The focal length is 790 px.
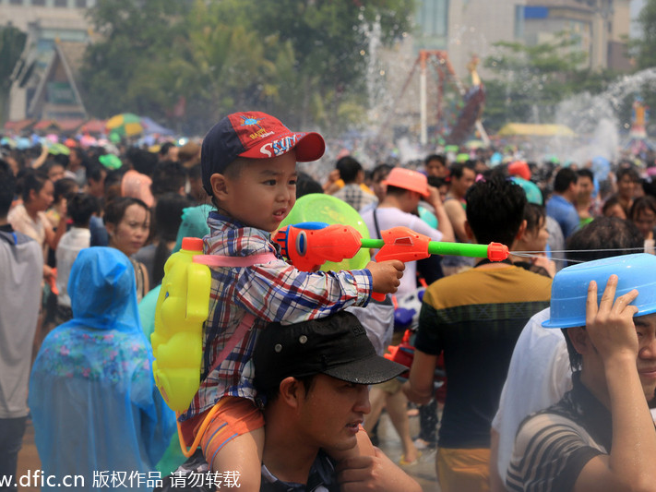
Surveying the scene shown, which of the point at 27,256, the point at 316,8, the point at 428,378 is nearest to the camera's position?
the point at 428,378

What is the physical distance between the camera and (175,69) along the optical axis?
45798 millimetres

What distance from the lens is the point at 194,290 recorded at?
1736 mm

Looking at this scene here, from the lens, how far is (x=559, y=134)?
41815 millimetres

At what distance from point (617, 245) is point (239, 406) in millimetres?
1654

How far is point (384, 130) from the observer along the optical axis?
34295mm

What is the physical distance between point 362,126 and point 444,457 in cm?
3783

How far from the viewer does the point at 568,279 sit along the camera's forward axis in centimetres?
175

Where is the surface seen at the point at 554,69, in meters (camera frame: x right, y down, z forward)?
(16.84, -13.13, 58.93)

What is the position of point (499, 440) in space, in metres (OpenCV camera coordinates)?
(0.47, 0.53, 2.17)

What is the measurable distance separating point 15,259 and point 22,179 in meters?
3.62

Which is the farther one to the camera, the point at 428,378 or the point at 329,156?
the point at 329,156

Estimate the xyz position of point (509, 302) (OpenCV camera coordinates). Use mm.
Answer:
(638, 197, 2775)

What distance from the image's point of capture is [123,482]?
9.78 feet

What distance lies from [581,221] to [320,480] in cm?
503

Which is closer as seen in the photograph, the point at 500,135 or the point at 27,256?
the point at 27,256

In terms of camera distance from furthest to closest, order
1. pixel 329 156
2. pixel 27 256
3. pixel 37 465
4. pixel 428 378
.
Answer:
pixel 329 156 > pixel 37 465 > pixel 27 256 > pixel 428 378

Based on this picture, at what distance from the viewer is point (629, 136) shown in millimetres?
38891

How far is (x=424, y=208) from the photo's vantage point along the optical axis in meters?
6.59

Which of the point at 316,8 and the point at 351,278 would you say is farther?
the point at 316,8

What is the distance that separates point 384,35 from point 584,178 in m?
34.6

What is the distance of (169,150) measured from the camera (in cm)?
959

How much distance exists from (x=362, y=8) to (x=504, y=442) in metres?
38.3
